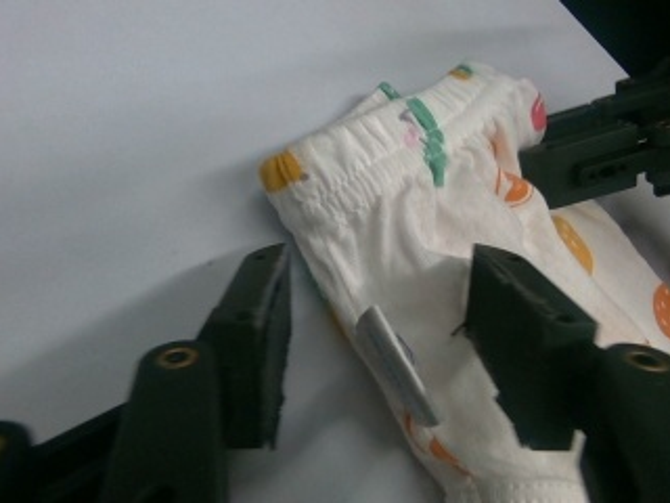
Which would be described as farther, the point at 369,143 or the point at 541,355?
the point at 369,143

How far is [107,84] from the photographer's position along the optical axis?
0.408ft

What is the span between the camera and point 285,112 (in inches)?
5.96

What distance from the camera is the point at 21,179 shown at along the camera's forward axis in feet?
0.332

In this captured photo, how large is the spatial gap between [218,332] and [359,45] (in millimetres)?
164

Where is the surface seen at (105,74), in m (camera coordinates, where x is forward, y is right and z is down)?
(0.126, -0.064, -0.049)

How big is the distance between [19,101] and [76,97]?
0.50 inches

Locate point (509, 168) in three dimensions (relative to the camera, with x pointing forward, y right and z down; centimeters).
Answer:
(14.9, 5.8, -2.7)

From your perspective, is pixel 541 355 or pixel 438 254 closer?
pixel 541 355

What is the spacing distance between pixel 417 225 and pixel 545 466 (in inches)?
2.06

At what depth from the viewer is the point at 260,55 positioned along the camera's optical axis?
160mm

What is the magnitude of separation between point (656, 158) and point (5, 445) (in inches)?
7.34

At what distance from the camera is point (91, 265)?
0.098 meters

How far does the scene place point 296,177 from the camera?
0.096 m

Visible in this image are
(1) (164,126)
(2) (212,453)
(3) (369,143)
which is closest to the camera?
(2) (212,453)

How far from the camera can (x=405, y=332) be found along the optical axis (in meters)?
0.094

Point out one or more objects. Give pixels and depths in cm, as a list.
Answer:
- small label (390, 357): 8.6 cm

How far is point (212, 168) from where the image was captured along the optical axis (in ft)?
0.414
